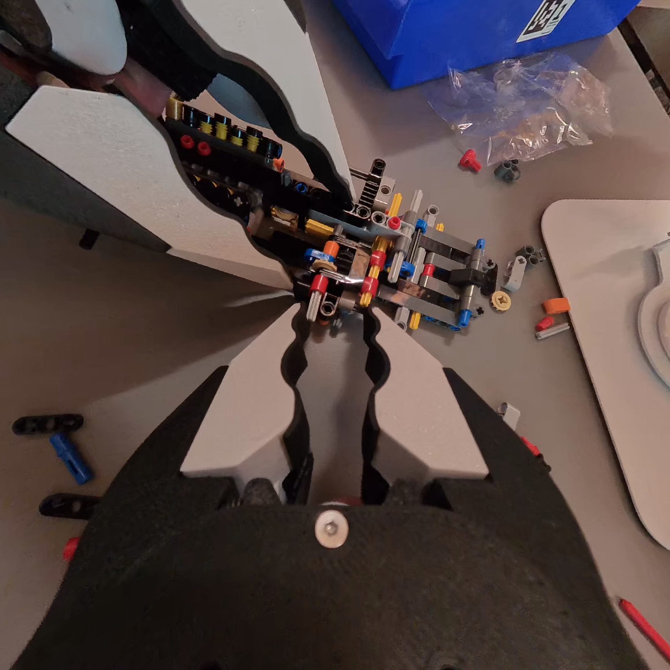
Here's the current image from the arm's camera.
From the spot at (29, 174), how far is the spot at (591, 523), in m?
Somewhere around 0.267 m.

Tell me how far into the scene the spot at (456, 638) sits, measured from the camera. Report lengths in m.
It's 0.038 m away.

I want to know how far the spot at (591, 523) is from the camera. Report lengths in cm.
Around 15.2 cm.

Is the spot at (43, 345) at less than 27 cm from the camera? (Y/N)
Y

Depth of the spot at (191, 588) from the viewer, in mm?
It's about 43 mm away.

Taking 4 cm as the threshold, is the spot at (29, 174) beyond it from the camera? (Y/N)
Y

